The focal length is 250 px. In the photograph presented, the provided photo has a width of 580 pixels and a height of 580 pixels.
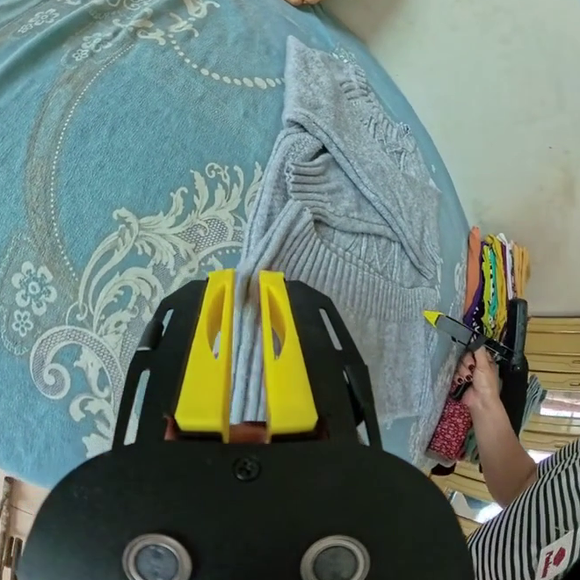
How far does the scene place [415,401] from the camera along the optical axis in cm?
53.3

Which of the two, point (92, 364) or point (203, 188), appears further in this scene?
point (203, 188)

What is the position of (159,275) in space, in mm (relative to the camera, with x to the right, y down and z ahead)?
(-131, -15, 225)

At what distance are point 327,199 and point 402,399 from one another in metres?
0.45

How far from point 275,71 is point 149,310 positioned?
0.43 meters

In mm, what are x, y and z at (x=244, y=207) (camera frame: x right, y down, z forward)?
(-54, -102, 291)

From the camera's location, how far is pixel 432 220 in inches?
24.80

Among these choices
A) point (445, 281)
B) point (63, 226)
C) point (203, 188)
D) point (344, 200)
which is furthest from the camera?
point (445, 281)

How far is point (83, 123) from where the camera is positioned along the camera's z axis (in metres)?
0.16

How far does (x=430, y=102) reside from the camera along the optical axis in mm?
659

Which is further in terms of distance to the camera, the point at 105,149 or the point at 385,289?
the point at 385,289

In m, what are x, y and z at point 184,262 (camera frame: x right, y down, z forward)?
(-0.111, -0.029, 0.242)

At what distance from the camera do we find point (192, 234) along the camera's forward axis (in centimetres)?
24.8

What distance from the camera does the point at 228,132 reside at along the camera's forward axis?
0.900 ft

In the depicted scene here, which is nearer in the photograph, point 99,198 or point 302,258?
point 99,198

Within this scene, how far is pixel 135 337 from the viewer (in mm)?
210

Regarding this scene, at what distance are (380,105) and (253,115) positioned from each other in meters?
0.44

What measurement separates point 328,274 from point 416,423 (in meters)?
0.63

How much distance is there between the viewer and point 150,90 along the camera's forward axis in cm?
20.4

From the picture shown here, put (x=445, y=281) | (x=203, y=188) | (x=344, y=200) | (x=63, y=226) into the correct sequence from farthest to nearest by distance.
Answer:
(x=445, y=281) → (x=344, y=200) → (x=203, y=188) → (x=63, y=226)

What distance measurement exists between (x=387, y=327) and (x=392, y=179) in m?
0.30

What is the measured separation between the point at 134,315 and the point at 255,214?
0.586ft

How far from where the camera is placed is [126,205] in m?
0.20
